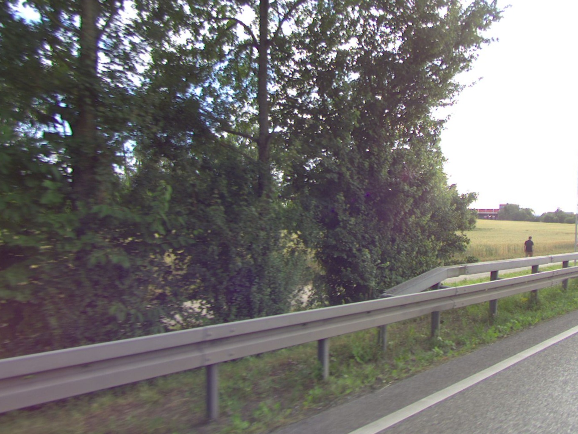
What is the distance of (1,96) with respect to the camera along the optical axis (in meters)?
4.96

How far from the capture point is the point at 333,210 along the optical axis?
7.88 meters

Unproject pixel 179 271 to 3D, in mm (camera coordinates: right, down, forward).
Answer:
(-1570, 756, 6051)

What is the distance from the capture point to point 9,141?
466cm

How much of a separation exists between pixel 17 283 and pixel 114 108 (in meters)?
2.25

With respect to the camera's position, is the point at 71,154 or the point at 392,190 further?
the point at 392,190

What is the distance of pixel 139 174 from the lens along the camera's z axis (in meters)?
5.96

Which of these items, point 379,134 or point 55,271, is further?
point 379,134

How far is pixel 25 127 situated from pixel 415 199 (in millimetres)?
7191

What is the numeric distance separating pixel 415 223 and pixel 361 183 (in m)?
1.90

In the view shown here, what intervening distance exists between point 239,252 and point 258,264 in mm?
383

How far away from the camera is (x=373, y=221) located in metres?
8.08

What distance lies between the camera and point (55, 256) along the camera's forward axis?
4.64 m

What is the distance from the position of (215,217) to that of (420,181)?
503 centimetres

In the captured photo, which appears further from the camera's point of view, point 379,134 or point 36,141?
point 379,134

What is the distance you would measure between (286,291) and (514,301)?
25.2 feet

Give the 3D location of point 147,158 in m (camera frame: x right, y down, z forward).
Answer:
(-2.16, -0.87, 6.45)

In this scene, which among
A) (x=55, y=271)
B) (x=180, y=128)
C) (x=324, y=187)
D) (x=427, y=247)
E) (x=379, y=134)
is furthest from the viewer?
(x=427, y=247)

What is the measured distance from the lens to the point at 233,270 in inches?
232

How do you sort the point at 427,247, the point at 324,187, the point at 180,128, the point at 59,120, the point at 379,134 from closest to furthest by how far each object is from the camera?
1. the point at 59,120
2. the point at 180,128
3. the point at 324,187
4. the point at 379,134
5. the point at 427,247

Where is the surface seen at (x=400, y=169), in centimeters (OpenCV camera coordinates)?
(216, -89, 817)

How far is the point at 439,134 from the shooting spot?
34.1 ft

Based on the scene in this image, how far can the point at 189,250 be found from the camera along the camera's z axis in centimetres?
580
